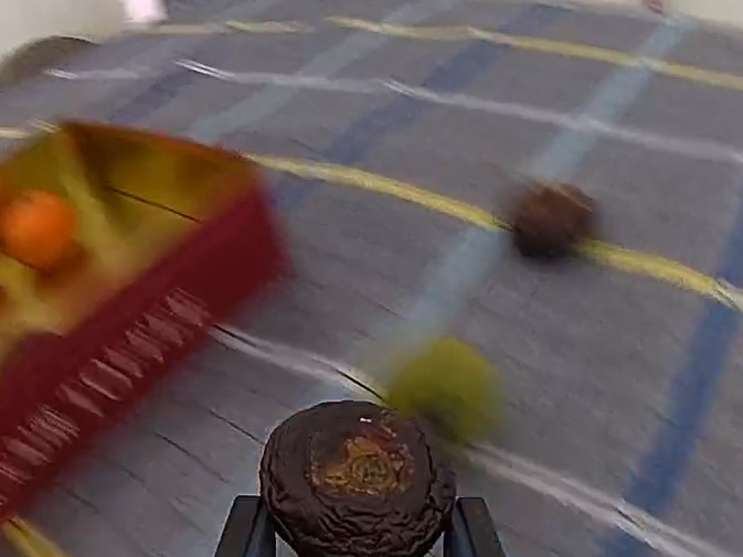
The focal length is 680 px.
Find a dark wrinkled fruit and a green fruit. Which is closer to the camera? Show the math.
Dark wrinkled fruit: pixel (352, 480), depth ≈ 11.5 cm
Green fruit: pixel (445, 385), depth ≈ 19.0 cm
Comparison: 11.5 < 19.0
Answer: dark wrinkled fruit
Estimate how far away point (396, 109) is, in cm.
38.7
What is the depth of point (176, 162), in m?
0.302
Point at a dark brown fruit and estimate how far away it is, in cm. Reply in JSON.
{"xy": [549, 215], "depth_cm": 25.6}
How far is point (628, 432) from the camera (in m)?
0.200
